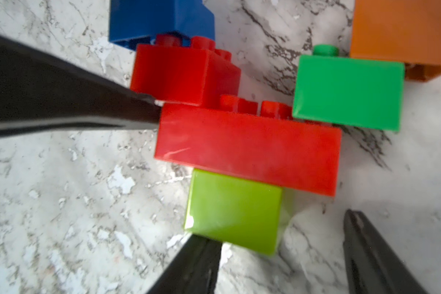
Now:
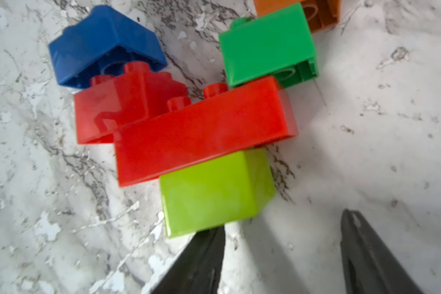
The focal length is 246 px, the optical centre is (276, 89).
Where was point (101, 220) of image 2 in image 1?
[177, 176]
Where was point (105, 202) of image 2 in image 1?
hidden
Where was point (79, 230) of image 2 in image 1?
[154, 185]
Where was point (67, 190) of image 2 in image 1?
[140, 145]
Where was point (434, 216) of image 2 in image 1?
out of view
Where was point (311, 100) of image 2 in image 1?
hidden
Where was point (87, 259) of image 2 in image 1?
[164, 214]
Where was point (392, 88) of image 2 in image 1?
out of view
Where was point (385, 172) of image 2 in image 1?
out of view
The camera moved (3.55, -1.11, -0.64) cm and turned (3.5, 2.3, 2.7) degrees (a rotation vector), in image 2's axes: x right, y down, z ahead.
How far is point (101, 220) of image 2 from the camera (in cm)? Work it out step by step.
In image 1: (177, 176)
Lens distortion: small, but non-square pixels can throw off triangulation
Depth by eye: about 12.0 cm
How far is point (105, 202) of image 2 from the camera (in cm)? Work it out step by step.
In image 1: hidden, so can't triangulate
Depth by eye: about 12.1 cm
